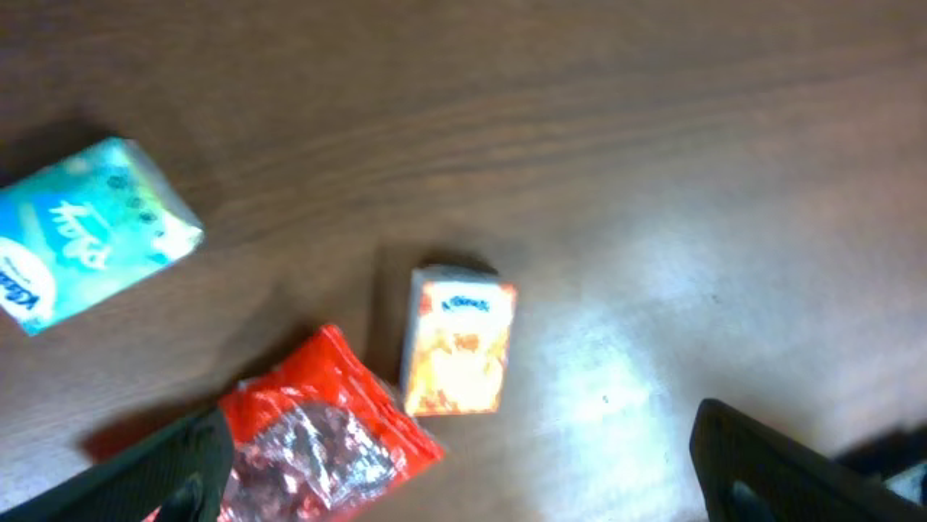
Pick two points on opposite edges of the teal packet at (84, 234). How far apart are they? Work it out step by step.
Real size ≈ 5.4 cm
Edge pixels: (49, 165), (115, 292)
Apparent size = sqrt((115 - 49)^2 + (292 - 165)^2) = 143 px
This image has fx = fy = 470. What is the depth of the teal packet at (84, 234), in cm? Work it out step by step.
Distance from the camera = focal length * real size / apparent size = 470 * 5.4 / 143 = 17.7 cm
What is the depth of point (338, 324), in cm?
25.1
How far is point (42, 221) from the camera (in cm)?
17.8
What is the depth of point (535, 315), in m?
0.285
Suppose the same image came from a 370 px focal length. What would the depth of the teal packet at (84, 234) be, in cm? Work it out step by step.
Distance from the camera = focal length * real size / apparent size = 370 * 5.4 / 143 = 14.0 cm
